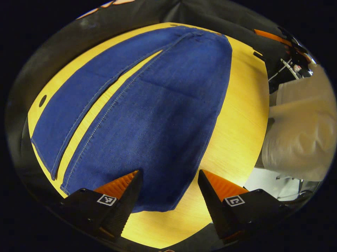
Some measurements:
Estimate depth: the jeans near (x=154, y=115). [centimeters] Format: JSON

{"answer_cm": 17.4}

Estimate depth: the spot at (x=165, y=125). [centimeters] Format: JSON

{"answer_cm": 17.0}

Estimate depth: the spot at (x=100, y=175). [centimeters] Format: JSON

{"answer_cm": 13.8}

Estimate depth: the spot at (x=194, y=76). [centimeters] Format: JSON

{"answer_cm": 20.5}

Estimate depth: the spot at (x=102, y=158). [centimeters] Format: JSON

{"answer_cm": 14.9}

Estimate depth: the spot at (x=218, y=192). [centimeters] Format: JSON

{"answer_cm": 8.2}

